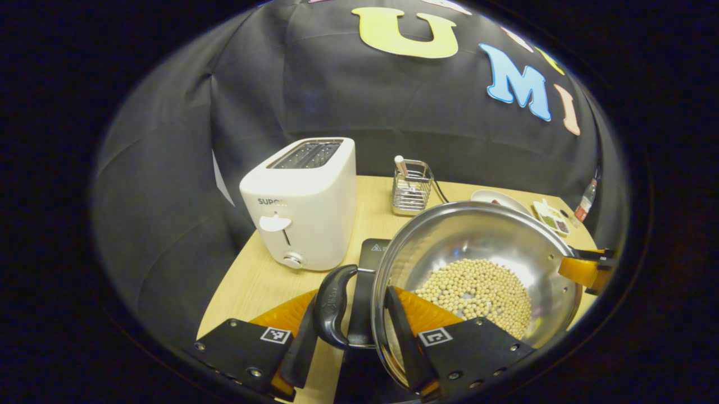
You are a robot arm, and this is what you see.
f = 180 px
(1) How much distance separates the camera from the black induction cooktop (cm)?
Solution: Approx. 25.9 centimetres
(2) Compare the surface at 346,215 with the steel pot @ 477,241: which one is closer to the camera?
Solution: The steel pot @ 477,241
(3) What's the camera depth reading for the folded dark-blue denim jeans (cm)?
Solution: I can't spot any folded dark-blue denim jeans.
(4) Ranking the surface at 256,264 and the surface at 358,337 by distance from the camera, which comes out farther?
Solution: The surface at 256,264
